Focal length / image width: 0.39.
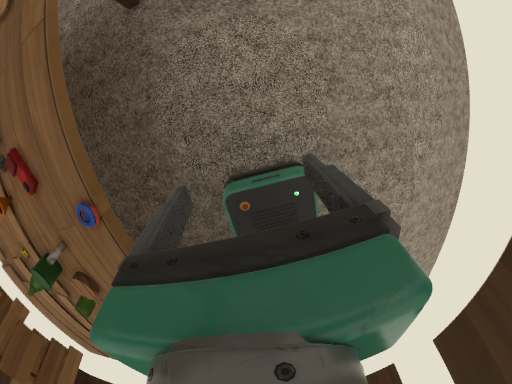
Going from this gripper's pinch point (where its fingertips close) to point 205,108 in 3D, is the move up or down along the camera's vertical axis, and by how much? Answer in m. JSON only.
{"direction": "up", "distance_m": 0.436}

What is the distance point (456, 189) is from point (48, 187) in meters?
2.897

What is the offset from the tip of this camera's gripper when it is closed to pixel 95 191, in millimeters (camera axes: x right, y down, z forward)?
(-390, 8, 207)

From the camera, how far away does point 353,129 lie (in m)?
1.093

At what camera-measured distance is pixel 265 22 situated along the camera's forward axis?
0.801 m

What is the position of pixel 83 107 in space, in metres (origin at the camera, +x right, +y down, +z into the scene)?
(-1.105, -0.542, 0.878)

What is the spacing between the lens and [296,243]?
65 mm

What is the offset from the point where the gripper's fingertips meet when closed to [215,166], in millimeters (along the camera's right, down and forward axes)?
(-223, -137, 955)

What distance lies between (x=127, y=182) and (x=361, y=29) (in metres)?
1.755

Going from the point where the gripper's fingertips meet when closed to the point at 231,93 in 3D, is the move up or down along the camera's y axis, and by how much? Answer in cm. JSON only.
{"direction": "up", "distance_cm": 50.7}

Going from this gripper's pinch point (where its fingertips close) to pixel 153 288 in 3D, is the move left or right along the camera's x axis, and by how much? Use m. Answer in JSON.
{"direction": "left", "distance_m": 0.025}

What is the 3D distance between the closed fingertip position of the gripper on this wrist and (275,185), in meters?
0.762

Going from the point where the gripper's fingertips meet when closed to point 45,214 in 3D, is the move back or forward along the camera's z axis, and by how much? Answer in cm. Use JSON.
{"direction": "forward", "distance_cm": 19.3}

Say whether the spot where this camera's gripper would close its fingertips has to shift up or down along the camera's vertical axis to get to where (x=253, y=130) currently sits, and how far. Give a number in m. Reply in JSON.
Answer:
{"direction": "up", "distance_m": 0.326}

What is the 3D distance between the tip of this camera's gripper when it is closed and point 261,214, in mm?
829

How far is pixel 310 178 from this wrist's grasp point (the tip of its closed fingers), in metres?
0.059

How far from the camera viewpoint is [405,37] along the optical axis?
805mm

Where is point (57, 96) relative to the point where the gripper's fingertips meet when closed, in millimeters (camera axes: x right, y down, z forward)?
(-450, -212, 81)

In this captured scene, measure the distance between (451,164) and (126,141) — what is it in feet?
8.639

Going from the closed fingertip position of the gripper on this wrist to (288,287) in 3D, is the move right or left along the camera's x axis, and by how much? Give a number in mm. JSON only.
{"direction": "right", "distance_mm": 19}
